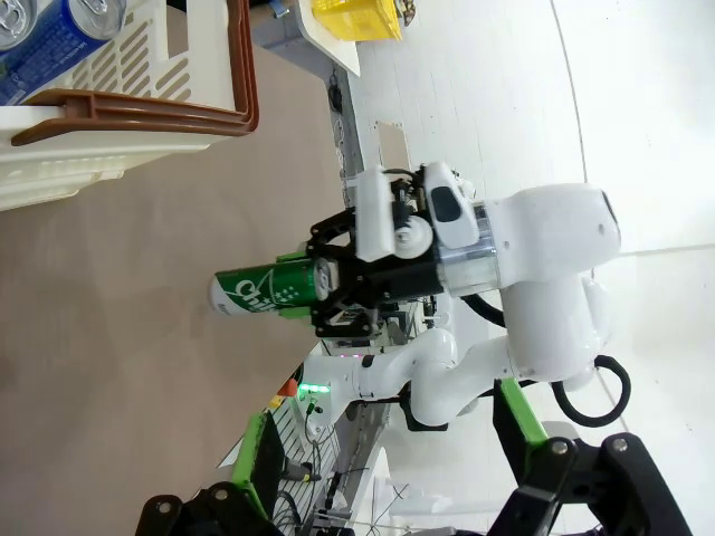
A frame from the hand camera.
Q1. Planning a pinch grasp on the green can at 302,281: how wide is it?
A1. 49 mm

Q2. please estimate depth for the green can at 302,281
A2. 394 mm

